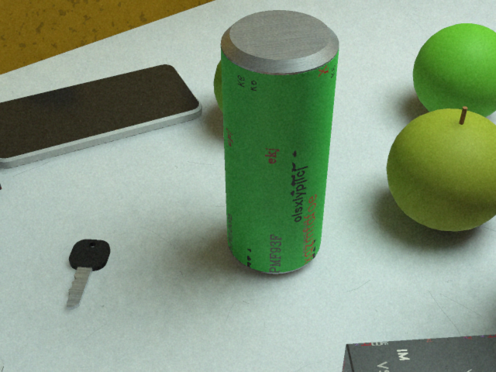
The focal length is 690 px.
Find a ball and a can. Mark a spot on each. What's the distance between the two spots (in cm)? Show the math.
Ball: pixel (458, 70), depth: about 43.5 cm
Can: pixel (277, 136), depth: about 30.9 cm
Offset across the image: about 13.1 cm
Depth offset = 43.5 - 30.9 = 12.6 cm
Total distance = sqrt(offset across the image^2 + depth offset^2) = sqrt(13.1^2 + 12.6^2) = 18.2 cm
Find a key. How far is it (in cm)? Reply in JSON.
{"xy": [85, 266], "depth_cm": 37.6}
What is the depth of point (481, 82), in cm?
43.5
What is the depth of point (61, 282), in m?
0.372
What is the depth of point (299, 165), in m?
0.323
